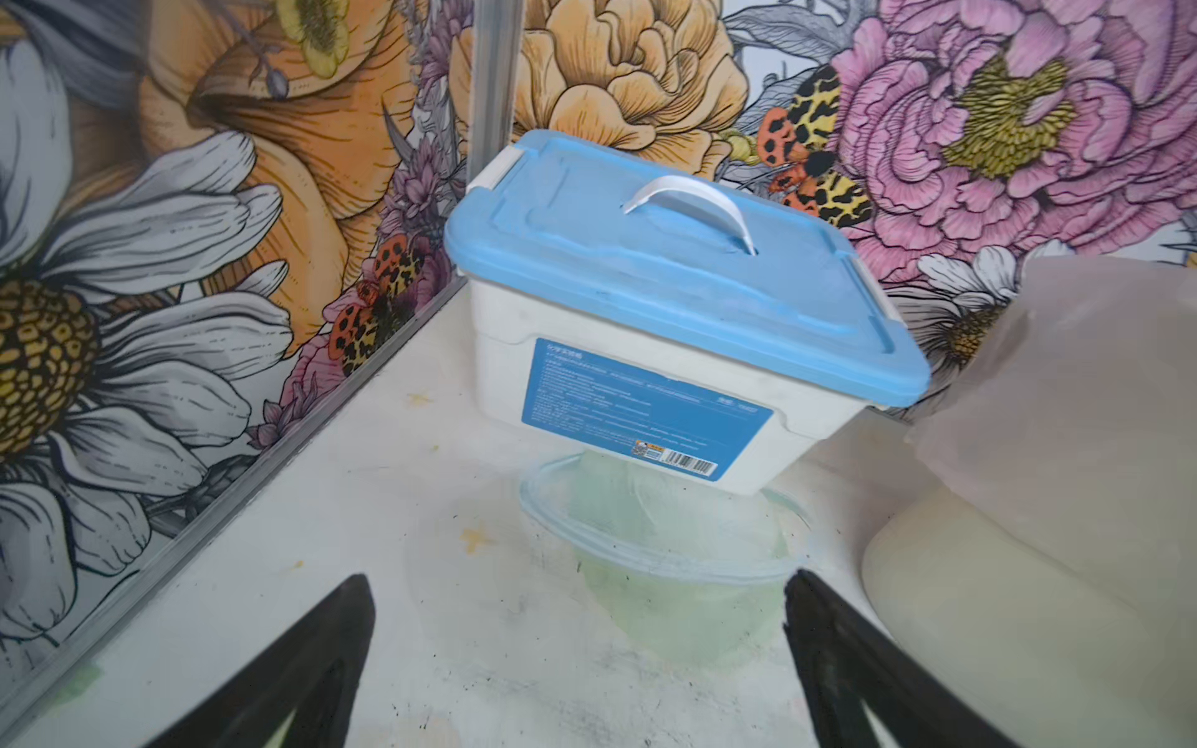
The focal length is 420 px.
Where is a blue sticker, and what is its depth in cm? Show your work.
Position in the image: (675, 424)
Opposite edges: (529, 379), (745, 446)
Span in pixels = √((745 − 529)² + (446 − 379)²) = 226 px
Real span ≈ 17.7 cm
Depth = focal length × real span / span in pixels = 420 × 17.7 / 226 = 32.9 cm
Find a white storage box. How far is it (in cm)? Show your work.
Position in the image: (692, 331)
Opposite edges: (449, 251), (917, 398)
Span in pixels = √((917 − 449)² + (398 − 251)²) = 491 px
Real span ≈ 29.5 cm
Depth = focal length × real span / span in pixels = 420 × 29.5 / 491 = 25.2 cm
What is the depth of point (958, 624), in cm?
28.6
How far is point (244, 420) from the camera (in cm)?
32.1
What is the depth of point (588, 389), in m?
0.320
